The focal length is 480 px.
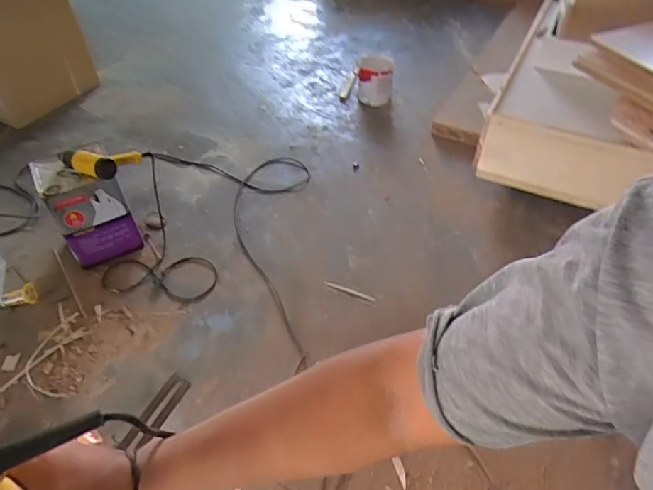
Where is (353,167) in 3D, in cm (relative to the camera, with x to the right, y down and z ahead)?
(12.3, -35.0, 216.4)

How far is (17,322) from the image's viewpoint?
1.66 metres

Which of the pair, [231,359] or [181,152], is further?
[181,152]

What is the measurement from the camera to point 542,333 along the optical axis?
0.819 ft

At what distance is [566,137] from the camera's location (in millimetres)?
1790

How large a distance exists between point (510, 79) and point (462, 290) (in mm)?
944

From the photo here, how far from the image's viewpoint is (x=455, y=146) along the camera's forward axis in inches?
94.02

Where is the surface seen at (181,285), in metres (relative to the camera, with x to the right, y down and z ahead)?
(-0.520, 0.146, 1.720)

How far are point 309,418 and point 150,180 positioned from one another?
75.17 inches

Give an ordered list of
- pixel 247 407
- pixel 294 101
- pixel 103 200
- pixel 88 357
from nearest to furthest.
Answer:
pixel 247 407
pixel 88 357
pixel 103 200
pixel 294 101

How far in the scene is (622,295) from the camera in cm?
21.2

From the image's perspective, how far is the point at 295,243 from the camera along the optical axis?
1.85 metres

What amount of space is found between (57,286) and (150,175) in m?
0.59

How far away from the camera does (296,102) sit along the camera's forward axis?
8.781ft

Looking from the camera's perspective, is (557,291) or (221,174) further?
(221,174)

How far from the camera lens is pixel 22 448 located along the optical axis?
0.961 feet

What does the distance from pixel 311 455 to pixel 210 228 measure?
1713 mm

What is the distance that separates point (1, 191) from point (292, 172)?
1.30m

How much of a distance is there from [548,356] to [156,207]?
1926 millimetres

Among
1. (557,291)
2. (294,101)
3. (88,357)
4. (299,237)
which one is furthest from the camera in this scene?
(294,101)

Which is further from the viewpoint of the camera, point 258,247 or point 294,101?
point 294,101

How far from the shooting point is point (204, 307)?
1.61 meters

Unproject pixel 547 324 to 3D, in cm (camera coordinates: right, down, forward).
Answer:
(11.5, 4.1, 25.0)
